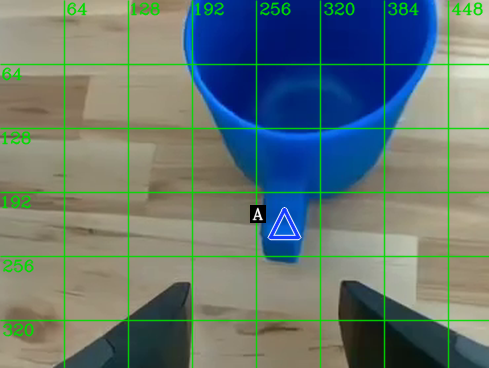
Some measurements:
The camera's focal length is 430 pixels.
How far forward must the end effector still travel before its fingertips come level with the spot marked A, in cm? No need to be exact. Approximately 5 centimeters.
